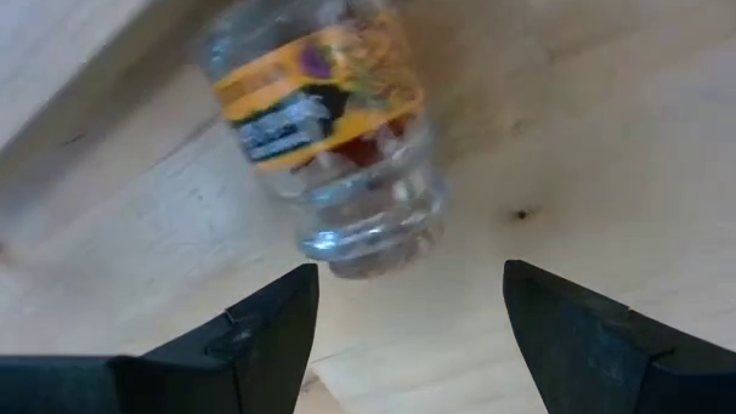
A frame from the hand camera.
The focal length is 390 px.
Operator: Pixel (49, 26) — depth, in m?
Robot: around 0.07m
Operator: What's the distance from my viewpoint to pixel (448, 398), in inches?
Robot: around 6in
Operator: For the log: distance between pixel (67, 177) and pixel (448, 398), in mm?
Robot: around 155mm
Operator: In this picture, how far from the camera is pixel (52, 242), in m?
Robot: around 0.15m
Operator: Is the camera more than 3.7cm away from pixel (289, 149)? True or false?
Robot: true
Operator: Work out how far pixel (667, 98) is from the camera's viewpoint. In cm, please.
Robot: around 9cm
